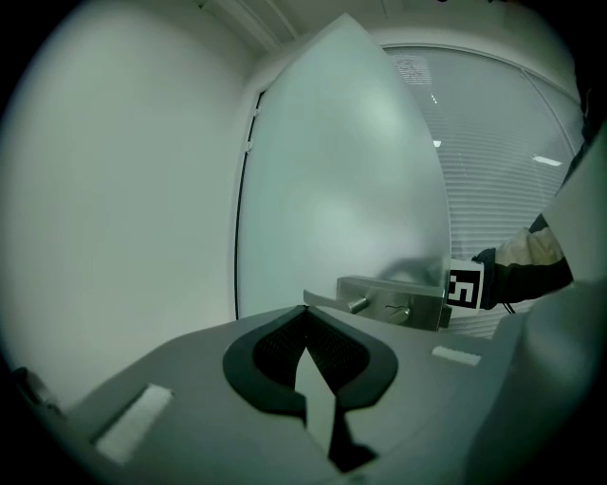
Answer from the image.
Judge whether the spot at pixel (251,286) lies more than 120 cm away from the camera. No.
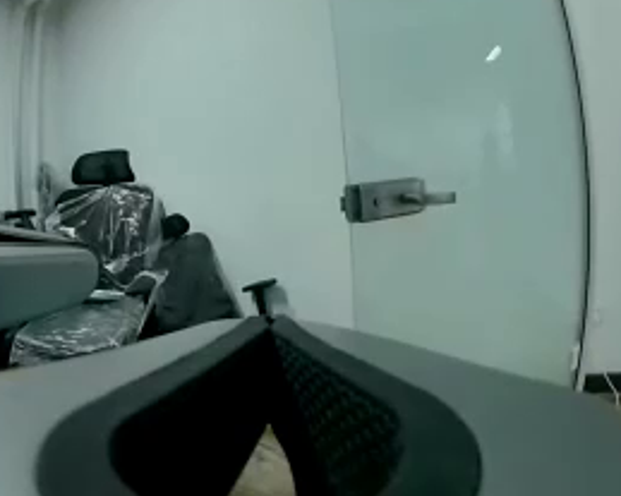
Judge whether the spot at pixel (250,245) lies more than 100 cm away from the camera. Yes.
